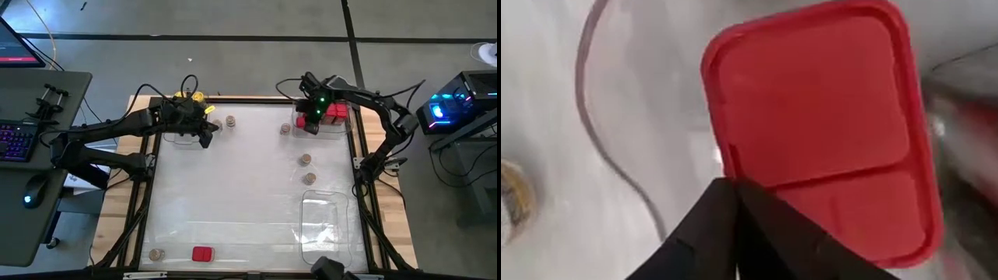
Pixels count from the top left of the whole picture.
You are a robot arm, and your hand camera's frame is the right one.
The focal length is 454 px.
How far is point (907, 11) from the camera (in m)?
0.18
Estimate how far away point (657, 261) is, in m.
0.07
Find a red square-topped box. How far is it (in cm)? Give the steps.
Pixel: (820, 126)
Edges: (724, 163), (924, 122)
Size in the image = √((924 - 724)² + (163 - 122)²) = 204 px
Real size ≈ 4.6 cm
Depth = focal length × real size / size in the image = 454 × 4.6 / 204 = 10.2 cm
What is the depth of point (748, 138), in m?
0.11
